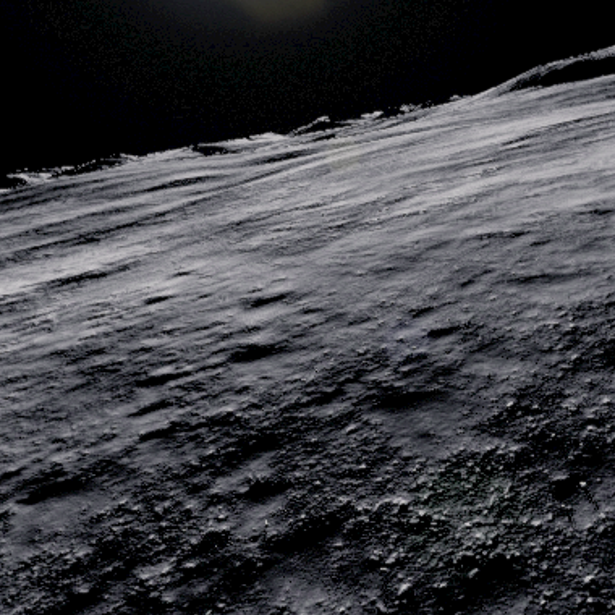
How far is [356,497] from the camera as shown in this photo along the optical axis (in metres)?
6.87

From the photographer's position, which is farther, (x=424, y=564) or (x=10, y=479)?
(x=10, y=479)

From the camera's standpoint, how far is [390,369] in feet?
29.8

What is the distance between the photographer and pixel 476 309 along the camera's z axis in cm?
988

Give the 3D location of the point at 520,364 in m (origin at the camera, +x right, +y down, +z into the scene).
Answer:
(3.32, 0.87, 7.90)

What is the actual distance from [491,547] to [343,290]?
8.25 meters

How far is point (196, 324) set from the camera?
47.8ft

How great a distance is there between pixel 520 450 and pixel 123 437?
6978 millimetres

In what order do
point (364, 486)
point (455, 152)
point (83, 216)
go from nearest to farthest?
point (364, 486) < point (455, 152) < point (83, 216)

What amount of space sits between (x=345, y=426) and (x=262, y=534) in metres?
1.93

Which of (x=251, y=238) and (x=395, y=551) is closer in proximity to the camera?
(x=395, y=551)

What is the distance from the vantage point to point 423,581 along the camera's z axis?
5.58 metres

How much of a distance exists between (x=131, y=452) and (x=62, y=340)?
29.2ft

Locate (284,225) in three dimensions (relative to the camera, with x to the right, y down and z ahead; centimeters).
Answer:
(-103, -394, 2438)

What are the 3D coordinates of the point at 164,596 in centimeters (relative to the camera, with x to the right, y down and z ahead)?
(-157, 321, 668)

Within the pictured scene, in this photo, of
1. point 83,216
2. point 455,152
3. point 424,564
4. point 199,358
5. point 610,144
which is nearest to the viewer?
point 424,564

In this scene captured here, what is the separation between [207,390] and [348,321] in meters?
3.17

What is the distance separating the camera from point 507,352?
27.2 feet

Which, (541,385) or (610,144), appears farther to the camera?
(610,144)

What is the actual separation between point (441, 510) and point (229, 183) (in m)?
63.9

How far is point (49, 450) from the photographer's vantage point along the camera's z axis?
1066 cm

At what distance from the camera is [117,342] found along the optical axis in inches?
603

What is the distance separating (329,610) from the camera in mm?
5736
